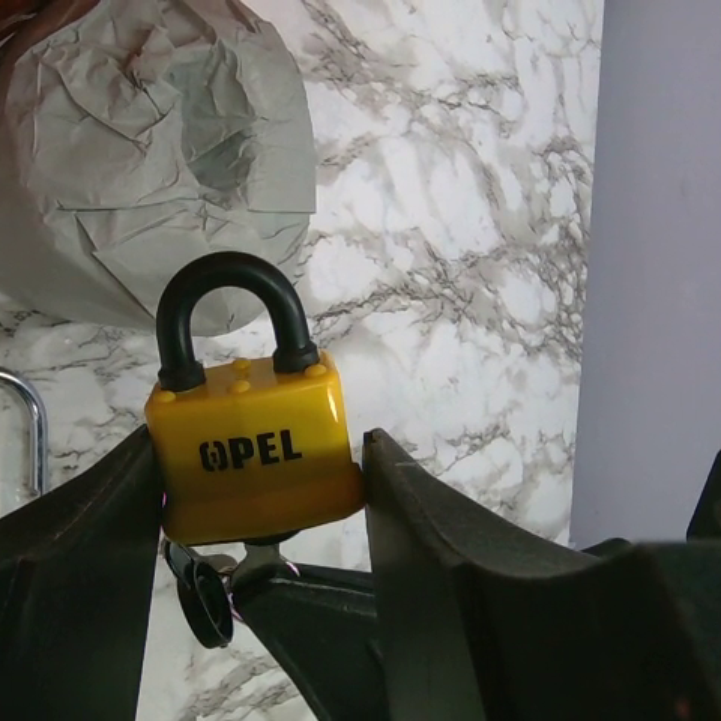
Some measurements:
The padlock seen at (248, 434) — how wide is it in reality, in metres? 0.041 metres
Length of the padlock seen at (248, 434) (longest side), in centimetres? 6.3 centimetres
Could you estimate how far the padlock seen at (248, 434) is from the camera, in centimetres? 12.6 centimetres
